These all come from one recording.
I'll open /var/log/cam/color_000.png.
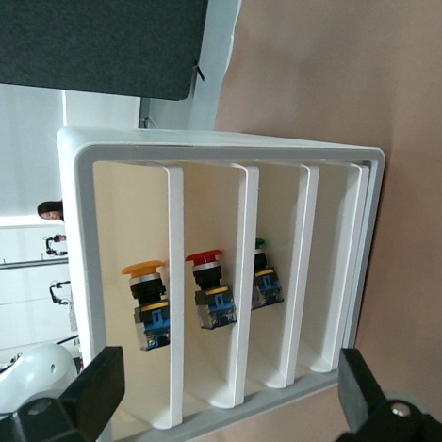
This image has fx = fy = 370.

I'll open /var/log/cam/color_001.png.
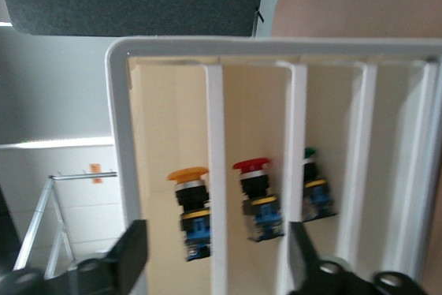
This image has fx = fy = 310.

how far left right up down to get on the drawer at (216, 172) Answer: left 0.005 meters, up 0.022 meters
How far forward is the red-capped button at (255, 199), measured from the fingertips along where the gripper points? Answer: approx. 0.124 meters
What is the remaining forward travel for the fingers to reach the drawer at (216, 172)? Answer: approx. 0.071 meters
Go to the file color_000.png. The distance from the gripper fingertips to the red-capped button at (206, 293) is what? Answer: approx. 0.201 meters
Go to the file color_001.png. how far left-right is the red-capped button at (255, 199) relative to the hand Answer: right 0.028 meters
